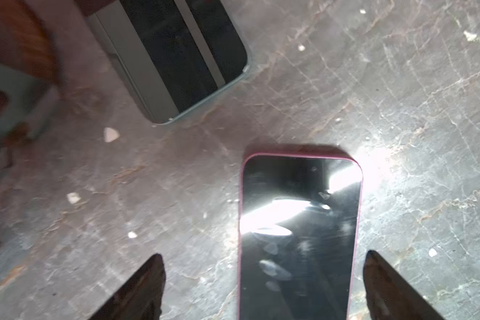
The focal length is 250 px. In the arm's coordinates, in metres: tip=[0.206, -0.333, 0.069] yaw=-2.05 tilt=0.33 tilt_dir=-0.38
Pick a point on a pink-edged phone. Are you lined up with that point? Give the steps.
Pink-edged phone: at (299, 192)
Where the gripper would land: (264, 204)
Offset right in the picture ~ 0.020 m
Offset up in the picture ~ 0.007 m
Picture right, in the arm's axes = (cos(yaw), sin(yaw)) = (cos(-2.05), sin(-2.05)) = (-0.461, -0.887)
Picture up, in the arm's axes = (-sin(yaw), cos(yaw)) = (0.887, -0.461)
Move = offset right * picture right + offset up * picture up = 0.020 * (-0.461, -0.887) + 0.007 * (0.887, -0.461) = (-0.003, -0.021) m
New position = tip + move = (0.206, -0.333) + (-0.003, -0.021) = (0.203, -0.354) m
Distance to move = sqrt((-0.003)**2 + (-0.021)**2) = 0.021 m
Lined up (within 0.02 m)? 0.021 >= 0.02, so no
